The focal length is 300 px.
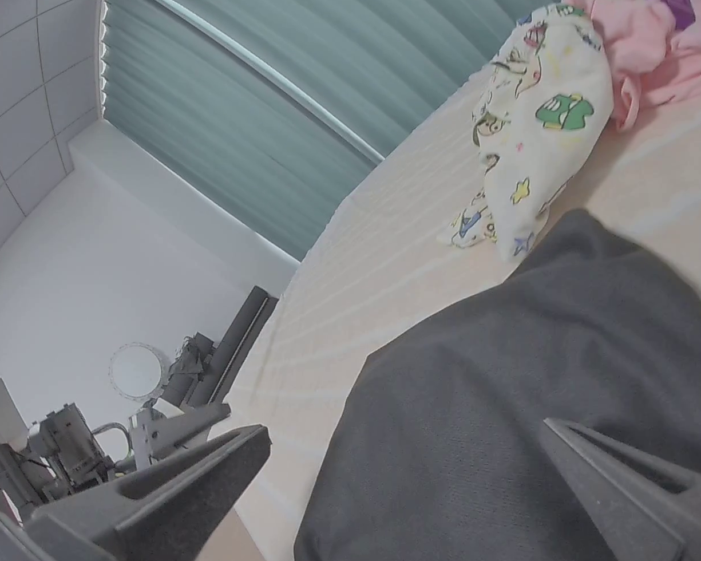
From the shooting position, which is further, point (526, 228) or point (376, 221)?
point (376, 221)

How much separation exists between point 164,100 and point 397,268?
2621 mm

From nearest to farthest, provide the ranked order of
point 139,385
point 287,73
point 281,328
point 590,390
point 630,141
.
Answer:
point 590,390 < point 630,141 < point 281,328 < point 287,73 < point 139,385

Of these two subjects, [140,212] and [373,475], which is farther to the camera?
[140,212]

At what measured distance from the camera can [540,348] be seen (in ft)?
0.428

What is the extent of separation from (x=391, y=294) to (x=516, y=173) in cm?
24.3

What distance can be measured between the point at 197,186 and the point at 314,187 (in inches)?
51.89

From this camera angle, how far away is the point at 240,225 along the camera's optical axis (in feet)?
9.341

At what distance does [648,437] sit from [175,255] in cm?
305.0

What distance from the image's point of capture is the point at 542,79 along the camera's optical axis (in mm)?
202

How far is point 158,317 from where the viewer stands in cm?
243.0

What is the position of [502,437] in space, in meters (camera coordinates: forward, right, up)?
(0.123, 0.072, -0.078)

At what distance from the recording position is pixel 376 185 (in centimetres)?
110.4

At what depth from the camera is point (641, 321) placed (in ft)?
0.293

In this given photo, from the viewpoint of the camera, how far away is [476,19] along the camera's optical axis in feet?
3.238

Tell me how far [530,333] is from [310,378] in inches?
16.47

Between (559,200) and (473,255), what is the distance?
10.3 cm

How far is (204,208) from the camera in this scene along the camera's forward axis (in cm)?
270.7

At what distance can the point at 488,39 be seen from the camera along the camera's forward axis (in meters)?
1.035

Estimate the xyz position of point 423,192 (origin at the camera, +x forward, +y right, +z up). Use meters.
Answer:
(0.565, 0.142, 0.176)

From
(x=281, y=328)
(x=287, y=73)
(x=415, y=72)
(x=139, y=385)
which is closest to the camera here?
(x=281, y=328)

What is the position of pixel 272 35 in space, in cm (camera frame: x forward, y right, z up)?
(138.0, -48.8, 136.4)
